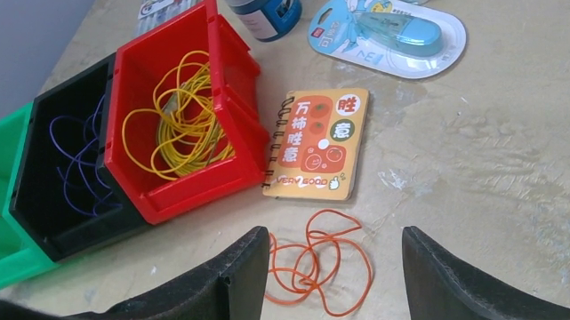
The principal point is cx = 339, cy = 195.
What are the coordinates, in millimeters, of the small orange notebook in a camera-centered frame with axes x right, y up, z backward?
(-15, 70, -340)
